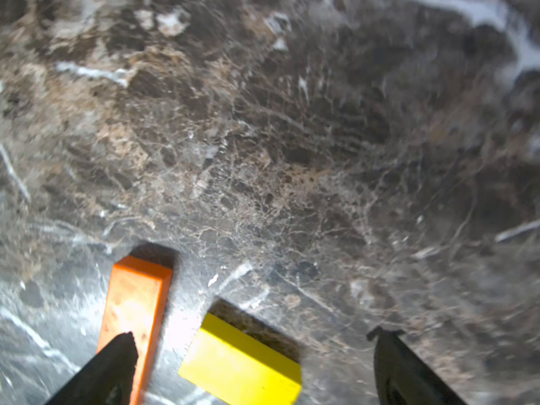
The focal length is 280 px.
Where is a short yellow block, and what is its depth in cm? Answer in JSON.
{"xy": [241, 372], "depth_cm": 14.8}
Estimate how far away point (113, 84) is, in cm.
15.3
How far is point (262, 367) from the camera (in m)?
0.147
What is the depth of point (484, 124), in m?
0.134
